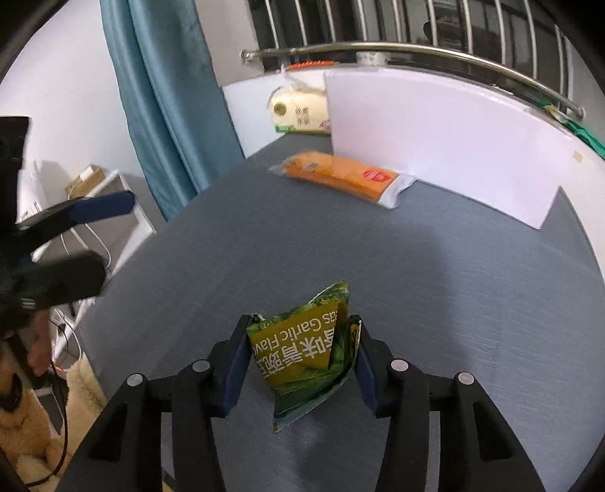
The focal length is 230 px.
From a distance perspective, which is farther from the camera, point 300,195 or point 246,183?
point 246,183

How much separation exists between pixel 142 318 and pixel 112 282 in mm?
89

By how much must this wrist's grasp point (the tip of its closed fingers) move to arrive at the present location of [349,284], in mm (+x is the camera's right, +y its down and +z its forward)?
(35, -21, 30)

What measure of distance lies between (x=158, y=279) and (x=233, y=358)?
0.16 meters

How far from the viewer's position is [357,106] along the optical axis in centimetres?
21.1

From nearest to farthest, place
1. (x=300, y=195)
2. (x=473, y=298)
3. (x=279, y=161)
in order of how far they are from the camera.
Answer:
(x=473, y=298) < (x=300, y=195) < (x=279, y=161)

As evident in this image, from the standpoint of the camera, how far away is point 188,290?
0.18m

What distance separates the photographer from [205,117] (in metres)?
0.50

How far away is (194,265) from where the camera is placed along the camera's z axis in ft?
0.64

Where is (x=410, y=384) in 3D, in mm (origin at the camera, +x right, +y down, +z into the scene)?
(38, 41, 64)

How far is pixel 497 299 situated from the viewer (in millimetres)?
125

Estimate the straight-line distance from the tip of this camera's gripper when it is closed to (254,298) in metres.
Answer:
0.05

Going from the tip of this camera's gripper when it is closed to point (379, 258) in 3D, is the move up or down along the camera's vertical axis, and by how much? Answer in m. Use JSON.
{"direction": "up", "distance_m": 0.039}

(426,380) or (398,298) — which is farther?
(398,298)

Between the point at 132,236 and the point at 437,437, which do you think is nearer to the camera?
the point at 437,437

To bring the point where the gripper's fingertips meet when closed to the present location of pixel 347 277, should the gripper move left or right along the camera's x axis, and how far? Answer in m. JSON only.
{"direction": "right", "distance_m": 0.034}

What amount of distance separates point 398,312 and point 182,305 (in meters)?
0.16

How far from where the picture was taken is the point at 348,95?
206 mm

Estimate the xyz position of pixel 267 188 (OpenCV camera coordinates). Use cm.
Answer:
(-3.5, -8.5, 25.9)

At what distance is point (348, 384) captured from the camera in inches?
4.56

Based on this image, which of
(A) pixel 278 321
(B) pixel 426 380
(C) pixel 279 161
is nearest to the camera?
(B) pixel 426 380

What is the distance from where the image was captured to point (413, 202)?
0.21 m

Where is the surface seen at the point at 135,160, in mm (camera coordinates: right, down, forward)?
(-636, -396, 683)

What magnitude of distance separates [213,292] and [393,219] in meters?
0.16

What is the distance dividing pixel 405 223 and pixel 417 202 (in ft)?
0.13

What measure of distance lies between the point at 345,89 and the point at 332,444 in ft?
1.01

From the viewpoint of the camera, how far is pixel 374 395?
6.7 cm
